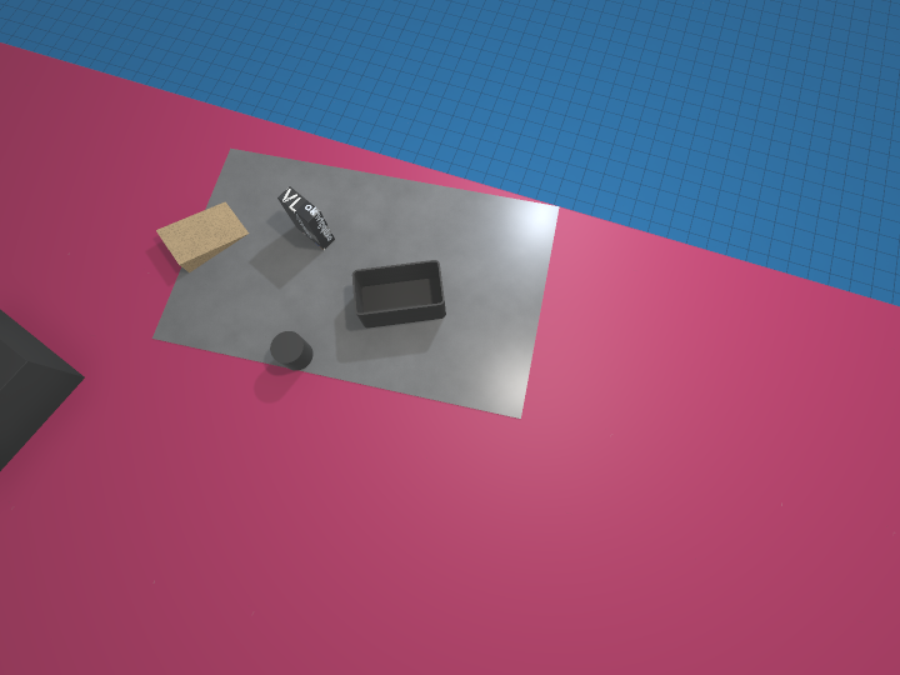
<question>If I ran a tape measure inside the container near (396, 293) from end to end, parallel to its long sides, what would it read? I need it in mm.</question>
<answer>about 81 millimeters</answer>
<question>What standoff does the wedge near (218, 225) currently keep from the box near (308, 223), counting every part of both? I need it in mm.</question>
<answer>about 52 millimeters</answer>
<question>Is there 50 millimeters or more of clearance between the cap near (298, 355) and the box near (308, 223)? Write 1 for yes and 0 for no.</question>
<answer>1</answer>
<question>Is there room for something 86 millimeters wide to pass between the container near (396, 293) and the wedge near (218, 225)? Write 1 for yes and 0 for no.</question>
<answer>1</answer>
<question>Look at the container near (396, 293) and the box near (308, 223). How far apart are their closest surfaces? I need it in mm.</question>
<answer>about 60 millimeters</answer>
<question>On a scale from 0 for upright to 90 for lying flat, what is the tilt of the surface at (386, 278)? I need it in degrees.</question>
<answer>about 2 degrees</answer>
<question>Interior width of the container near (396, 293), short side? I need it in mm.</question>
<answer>about 43 millimeters</answer>
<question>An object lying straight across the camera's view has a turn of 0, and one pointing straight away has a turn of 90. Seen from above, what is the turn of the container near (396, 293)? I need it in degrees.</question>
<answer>about 7 degrees</answer>
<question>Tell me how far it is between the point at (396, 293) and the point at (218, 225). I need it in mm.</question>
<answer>about 211 millimeters</answer>
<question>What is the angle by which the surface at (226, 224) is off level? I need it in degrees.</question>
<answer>about 15 degrees</answer>
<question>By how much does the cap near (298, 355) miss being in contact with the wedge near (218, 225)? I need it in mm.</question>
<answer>about 133 millimeters</answer>
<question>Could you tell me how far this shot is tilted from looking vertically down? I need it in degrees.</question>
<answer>about 17 degrees</answer>
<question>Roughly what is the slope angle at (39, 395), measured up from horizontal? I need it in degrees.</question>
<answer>about 90 degrees</answer>
